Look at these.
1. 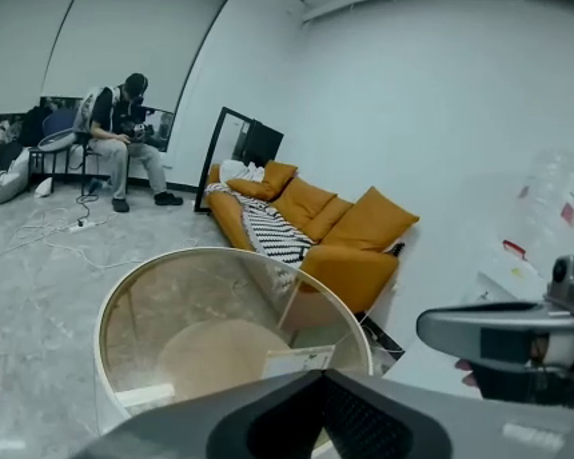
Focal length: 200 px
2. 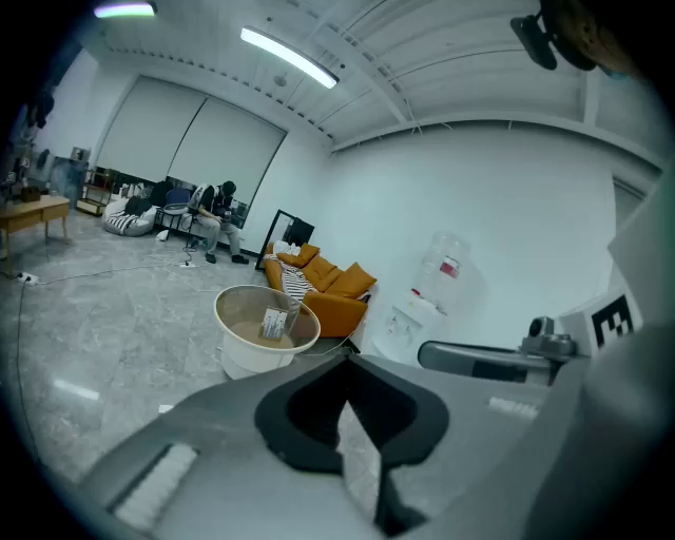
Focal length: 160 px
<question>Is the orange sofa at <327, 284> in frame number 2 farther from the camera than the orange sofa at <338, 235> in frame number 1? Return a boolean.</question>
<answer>true</answer>
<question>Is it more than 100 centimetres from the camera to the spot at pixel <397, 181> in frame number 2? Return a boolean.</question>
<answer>true</answer>
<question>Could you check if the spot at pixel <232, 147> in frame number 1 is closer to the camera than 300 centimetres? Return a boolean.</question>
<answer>true</answer>
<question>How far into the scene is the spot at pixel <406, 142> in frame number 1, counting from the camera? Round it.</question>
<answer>roughly 104 centimetres</answer>
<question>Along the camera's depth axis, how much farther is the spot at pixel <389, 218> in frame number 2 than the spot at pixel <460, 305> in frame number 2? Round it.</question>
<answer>roughly 61 centimetres</answer>
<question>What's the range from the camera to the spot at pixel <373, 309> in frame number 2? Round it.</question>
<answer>roughly 140 centimetres</answer>
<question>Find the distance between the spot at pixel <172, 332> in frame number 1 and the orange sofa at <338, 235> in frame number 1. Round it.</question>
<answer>roughly 90 centimetres</answer>
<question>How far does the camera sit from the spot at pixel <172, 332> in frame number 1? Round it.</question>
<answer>roughly 51 centimetres</answer>
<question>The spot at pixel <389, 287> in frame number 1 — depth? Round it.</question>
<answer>roughly 102 centimetres</answer>
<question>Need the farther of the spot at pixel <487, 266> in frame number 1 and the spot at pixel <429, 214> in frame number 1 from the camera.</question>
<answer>the spot at pixel <429, 214> in frame number 1</answer>
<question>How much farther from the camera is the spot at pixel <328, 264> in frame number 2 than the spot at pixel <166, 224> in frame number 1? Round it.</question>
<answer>30 centimetres</answer>
